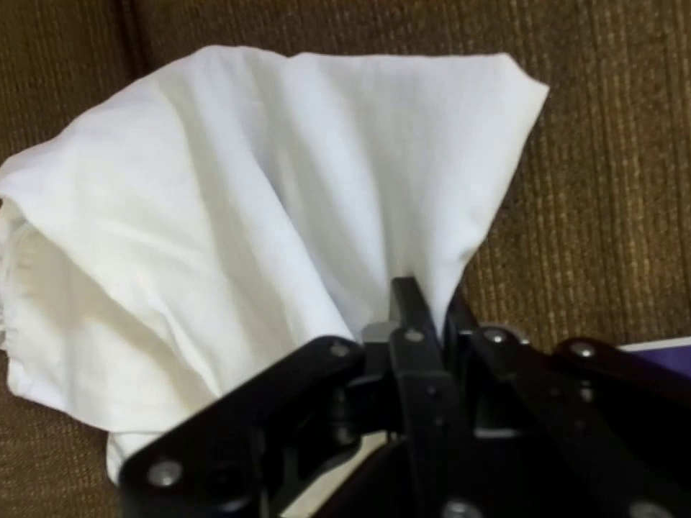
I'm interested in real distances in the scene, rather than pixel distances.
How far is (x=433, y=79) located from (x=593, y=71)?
0.06 m

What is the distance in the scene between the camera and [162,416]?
0.789ft

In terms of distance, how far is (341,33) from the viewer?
0.21 meters

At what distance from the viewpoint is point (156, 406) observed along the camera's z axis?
24.1 cm

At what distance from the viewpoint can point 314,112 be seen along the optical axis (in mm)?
179

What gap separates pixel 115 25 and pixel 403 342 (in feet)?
0.76

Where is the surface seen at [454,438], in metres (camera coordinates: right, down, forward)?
(0.018, 0.029, 0.086)

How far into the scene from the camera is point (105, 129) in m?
0.20

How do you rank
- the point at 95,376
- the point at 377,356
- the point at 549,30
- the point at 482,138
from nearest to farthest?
the point at 377,356 → the point at 482,138 → the point at 549,30 → the point at 95,376

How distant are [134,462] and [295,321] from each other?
90 millimetres

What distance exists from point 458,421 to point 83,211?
171 millimetres

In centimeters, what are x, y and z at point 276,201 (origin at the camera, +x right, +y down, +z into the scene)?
(-2.5, -2.0, 18.5)

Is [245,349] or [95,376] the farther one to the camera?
[95,376]

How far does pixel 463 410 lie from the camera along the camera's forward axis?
95 mm

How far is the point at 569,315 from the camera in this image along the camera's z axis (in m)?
0.19

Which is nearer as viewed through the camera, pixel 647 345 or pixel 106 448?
pixel 647 345

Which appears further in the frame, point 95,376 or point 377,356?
point 95,376

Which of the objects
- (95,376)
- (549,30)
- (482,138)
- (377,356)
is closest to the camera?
(377,356)

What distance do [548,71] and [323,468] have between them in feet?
0.51

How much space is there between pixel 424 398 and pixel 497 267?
0.11 metres

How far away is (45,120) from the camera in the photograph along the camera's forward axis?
26.2 cm

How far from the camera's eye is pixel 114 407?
24.1 centimetres

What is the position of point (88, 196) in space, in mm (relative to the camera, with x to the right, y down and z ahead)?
(-100, -25, 202)
